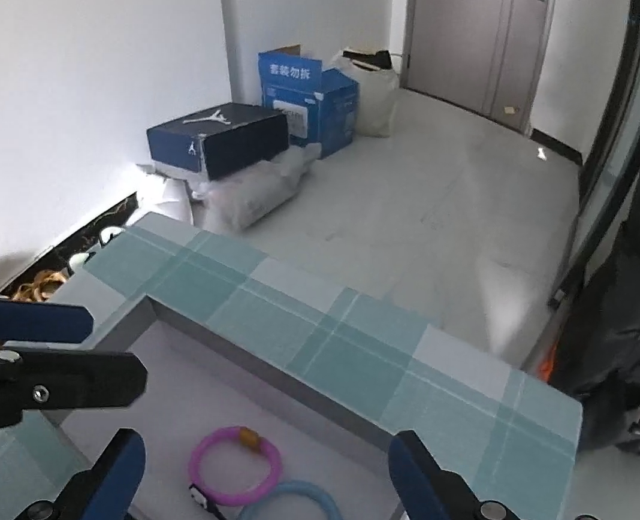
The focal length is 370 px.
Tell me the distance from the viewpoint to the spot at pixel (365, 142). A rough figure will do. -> ~147 cm
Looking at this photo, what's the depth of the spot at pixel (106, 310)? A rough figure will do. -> ~26 cm
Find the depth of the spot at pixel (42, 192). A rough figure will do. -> ~75 cm
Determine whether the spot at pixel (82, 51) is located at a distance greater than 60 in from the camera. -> no
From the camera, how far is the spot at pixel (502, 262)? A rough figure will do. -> ~100 cm
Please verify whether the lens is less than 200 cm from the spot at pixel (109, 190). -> yes
